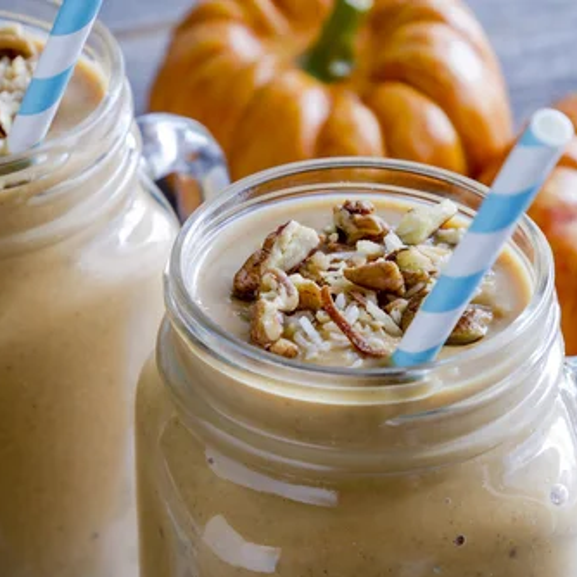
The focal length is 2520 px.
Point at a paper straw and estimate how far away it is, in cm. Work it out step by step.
Location: (486, 235)
Edges: (406, 365), (562, 113)
Size in pixels = √((562 − 406)² + (365 − 113)²) = 296 px
True size ≈ 5.0 cm
Distance = focal length × true size ÷ size in pixels = 2520 × 5.0 ÷ 296 = 42.6 cm
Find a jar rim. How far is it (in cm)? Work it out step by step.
Location: (320, 372)
Edges: (164, 289), (551, 275)
Size in pixels = √((551 − 164)² + (289 − 275)²) = 387 px
True size ≈ 7.0 cm
Distance = focal length × true size ÷ size in pixels = 2520 × 7.0 ÷ 387 = 45.6 cm
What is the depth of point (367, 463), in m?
0.450
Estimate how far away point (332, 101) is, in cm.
68.7
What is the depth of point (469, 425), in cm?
45.3
